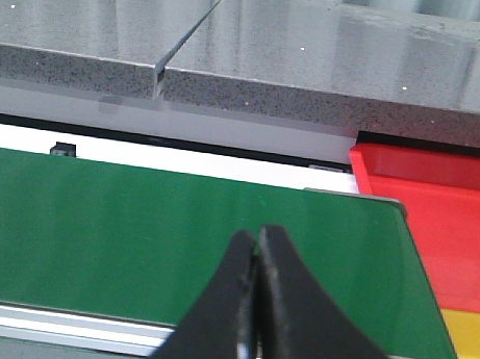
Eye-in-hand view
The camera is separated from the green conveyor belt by 306 mm.
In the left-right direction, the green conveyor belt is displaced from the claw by 136 mm to the left.
